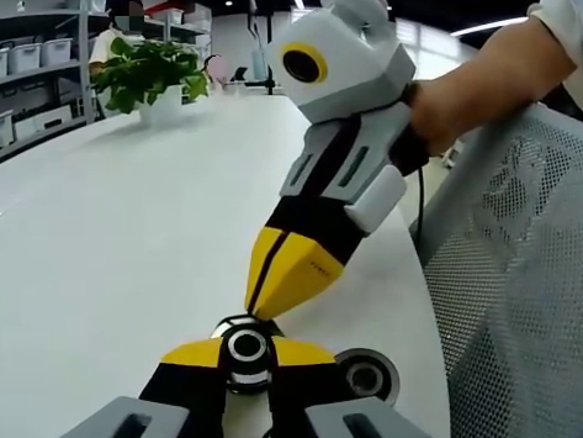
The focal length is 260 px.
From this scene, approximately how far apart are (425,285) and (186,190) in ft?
0.941

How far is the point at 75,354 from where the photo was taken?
0.339 feet

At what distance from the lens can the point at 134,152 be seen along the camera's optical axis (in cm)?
45.7

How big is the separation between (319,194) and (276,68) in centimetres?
8.1

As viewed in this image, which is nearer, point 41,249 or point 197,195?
point 41,249

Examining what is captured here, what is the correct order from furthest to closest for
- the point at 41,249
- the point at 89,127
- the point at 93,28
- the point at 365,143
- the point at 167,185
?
1. the point at 93,28
2. the point at 89,127
3. the point at 167,185
4. the point at 41,249
5. the point at 365,143

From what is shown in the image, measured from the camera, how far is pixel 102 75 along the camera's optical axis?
20.10 inches

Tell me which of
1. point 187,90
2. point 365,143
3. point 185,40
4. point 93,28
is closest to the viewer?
point 365,143

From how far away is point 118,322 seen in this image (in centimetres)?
13.4

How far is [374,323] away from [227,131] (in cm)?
57.9

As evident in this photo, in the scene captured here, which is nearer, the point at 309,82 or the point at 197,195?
the point at 309,82

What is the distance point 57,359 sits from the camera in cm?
9.5

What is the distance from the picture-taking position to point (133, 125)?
0.746 m

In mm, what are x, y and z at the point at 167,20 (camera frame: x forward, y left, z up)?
(2454, 1559, 2705)

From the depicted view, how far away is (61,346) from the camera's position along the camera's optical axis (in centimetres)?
10.4

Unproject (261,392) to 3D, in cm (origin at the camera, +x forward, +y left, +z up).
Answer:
(11.3, 1.2, -9.0)

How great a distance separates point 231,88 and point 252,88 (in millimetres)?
166

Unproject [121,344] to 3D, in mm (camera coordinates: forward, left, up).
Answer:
(121, 102, -79)

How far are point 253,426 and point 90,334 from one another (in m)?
0.118

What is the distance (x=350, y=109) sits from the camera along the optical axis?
5.59 inches

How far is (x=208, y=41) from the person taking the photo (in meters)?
3.725

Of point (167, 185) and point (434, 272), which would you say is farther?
point (167, 185)

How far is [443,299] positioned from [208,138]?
53.4cm
